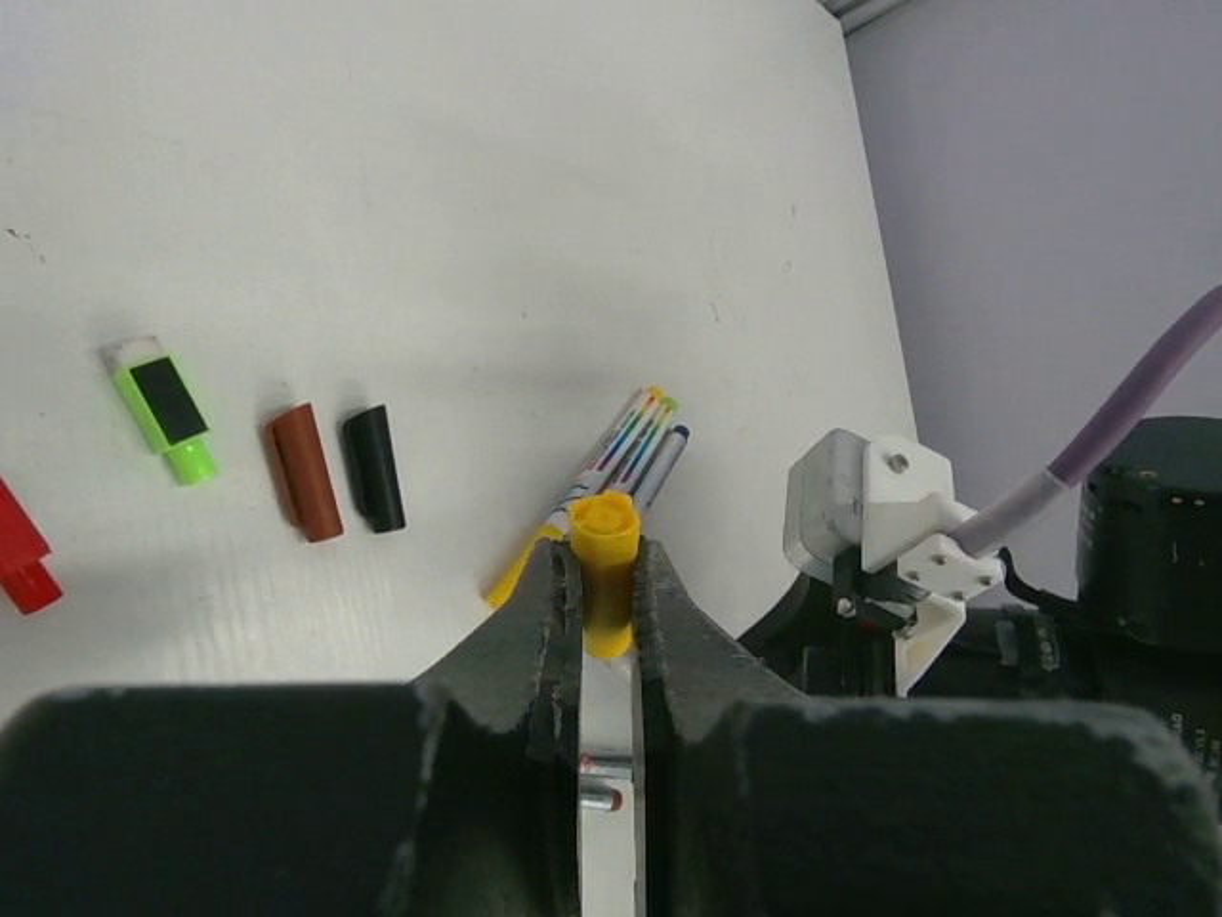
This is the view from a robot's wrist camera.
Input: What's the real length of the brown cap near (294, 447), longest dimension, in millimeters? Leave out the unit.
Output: 39
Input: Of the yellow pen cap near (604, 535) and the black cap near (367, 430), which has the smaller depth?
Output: yellow pen cap
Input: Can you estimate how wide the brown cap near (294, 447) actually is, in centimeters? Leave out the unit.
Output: 1.6
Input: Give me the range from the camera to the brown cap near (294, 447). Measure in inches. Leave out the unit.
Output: 8.8
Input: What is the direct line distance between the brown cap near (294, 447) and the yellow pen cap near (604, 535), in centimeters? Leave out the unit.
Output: 13.8
